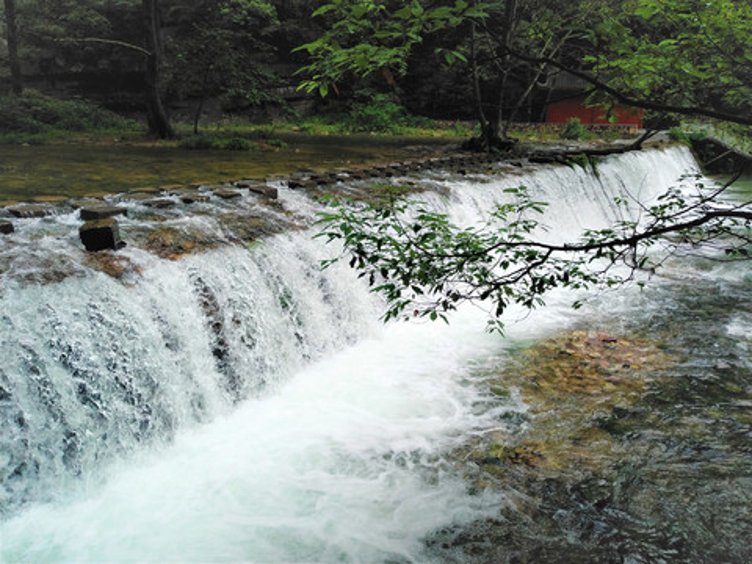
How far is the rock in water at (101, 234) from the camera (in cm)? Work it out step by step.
Endpoints: (78, 235), (120, 235)
Real size ≈ 34.8 cm
Size in pixels = 120 - 78 = 42 px
Focal length ≈ 550 px
Distance from the camera = focal length · real size / size in pixels = 550 · 34.8 / 42 = 455.7 cm
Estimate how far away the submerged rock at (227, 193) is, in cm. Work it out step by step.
Endpoints: (213, 193), (241, 193)
Real size ≈ 34.3 cm
Size in pixels = 241 - 213 = 28 px
Distance from the camera = focal length · real size / size in pixels = 550 · 34.3 / 28 = 673.8 cm
